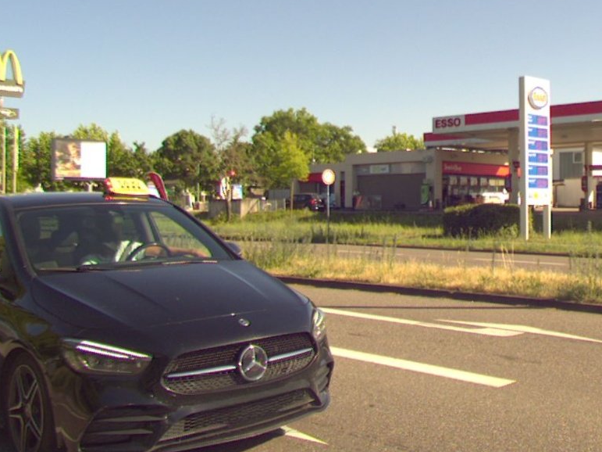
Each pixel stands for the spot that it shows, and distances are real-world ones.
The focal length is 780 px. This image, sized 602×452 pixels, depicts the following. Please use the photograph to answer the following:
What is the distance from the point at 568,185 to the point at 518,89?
3668 centimetres

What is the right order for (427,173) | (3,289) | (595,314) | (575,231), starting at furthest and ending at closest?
(427,173) > (575,231) > (595,314) > (3,289)

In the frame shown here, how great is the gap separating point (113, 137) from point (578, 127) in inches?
1856

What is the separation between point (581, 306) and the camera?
926cm

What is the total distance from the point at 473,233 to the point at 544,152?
4374 millimetres

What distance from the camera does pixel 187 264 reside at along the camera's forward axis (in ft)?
18.3

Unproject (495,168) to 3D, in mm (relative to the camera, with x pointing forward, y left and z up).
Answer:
(58376, -14956, 4262)

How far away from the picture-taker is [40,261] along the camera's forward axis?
6.22m

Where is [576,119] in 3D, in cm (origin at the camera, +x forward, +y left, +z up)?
(3734, -1381, 518)

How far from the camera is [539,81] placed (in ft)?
100

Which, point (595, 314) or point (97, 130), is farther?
point (97, 130)

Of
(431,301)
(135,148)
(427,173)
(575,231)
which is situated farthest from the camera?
(135,148)

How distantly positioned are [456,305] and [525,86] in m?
21.6

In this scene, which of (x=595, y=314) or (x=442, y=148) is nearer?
(x=595, y=314)

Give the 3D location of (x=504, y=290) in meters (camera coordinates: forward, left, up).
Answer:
(10.42, -2.79, -0.86)

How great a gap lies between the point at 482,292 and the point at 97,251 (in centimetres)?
581

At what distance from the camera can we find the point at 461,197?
2203 inches

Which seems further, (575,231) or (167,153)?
(167,153)

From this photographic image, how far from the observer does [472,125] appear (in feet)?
140

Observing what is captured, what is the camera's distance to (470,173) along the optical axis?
5661 cm

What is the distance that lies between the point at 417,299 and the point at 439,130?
34904mm

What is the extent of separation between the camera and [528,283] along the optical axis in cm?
1040

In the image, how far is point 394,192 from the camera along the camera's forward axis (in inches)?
2264
